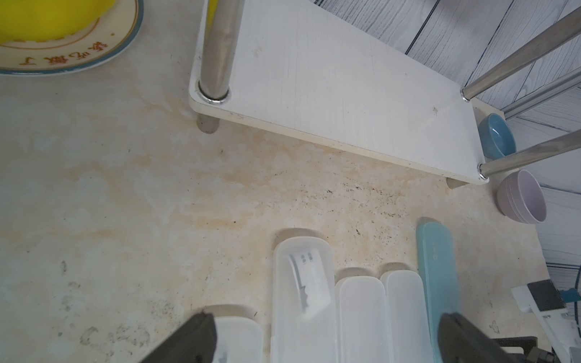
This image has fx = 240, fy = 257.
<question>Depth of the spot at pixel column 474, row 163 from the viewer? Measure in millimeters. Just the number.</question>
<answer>400</answer>
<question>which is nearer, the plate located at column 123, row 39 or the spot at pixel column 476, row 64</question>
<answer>plate located at column 123, row 39</answer>
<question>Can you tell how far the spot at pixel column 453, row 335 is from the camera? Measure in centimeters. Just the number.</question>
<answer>7.3</answer>
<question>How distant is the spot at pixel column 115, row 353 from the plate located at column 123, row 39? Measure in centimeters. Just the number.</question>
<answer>27.5</answer>
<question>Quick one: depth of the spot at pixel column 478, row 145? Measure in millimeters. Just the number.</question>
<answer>424</answer>
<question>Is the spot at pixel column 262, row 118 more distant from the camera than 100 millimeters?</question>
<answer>Yes.</answer>
